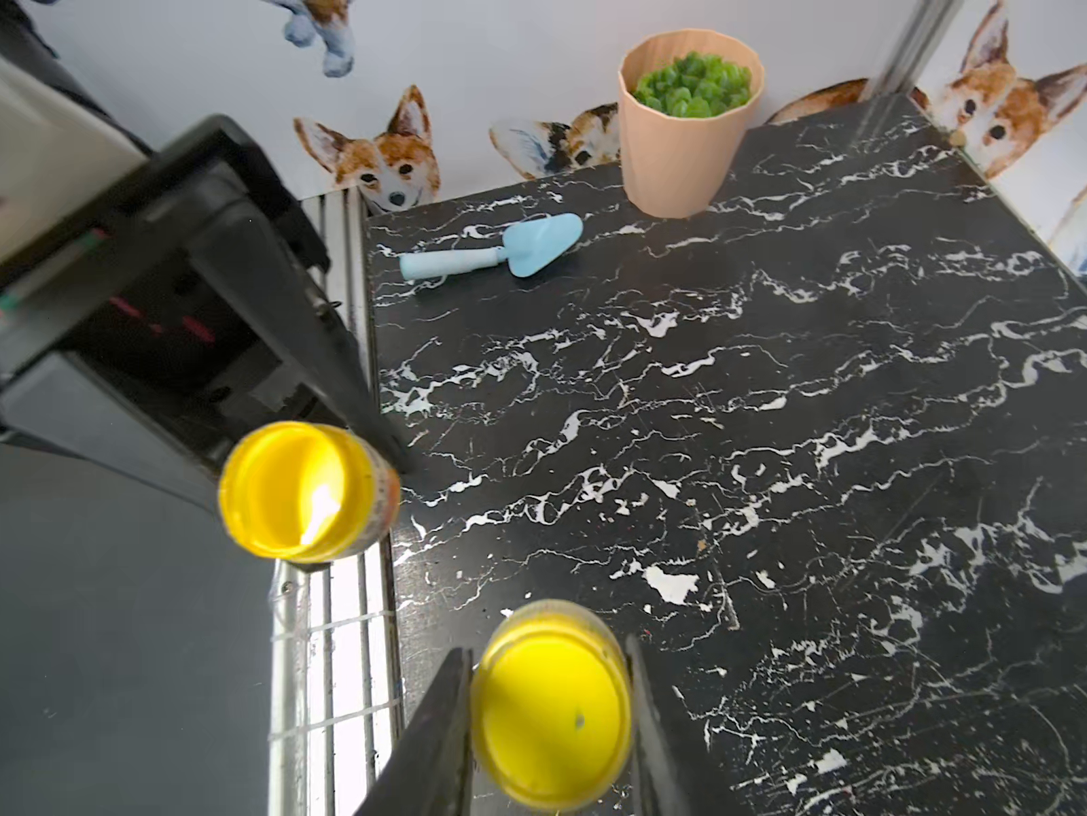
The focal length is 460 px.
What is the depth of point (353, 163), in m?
0.55
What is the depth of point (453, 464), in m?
0.42
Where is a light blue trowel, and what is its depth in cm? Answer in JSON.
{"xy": [535, 239], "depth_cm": 49.9}
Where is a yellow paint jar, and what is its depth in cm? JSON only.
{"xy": [309, 485], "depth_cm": 10.8}
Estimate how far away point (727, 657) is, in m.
0.34
